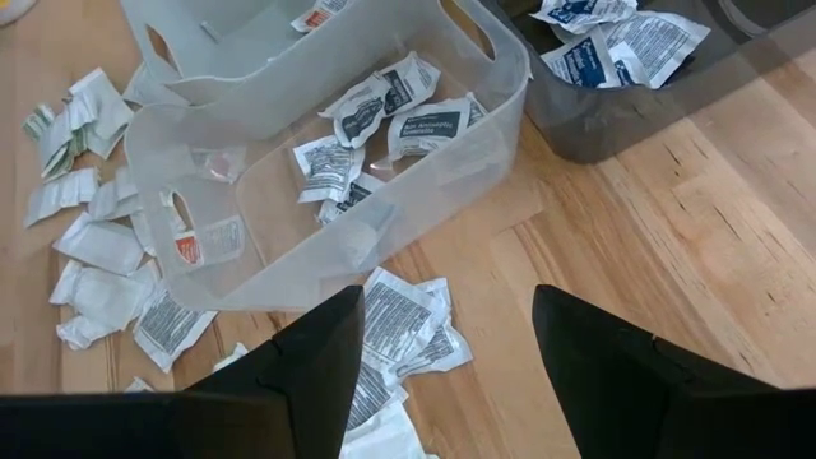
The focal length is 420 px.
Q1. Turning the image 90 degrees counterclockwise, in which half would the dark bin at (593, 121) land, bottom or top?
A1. top

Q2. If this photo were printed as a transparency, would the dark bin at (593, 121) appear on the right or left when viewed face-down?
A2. left

